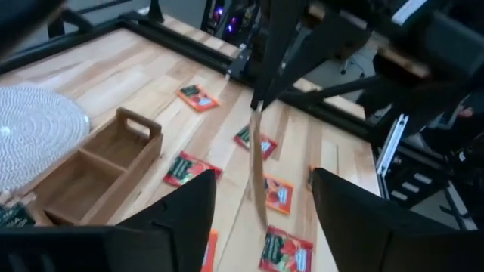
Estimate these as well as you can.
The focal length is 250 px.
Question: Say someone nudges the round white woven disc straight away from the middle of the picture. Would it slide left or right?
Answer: left

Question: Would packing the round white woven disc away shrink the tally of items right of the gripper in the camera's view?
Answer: no

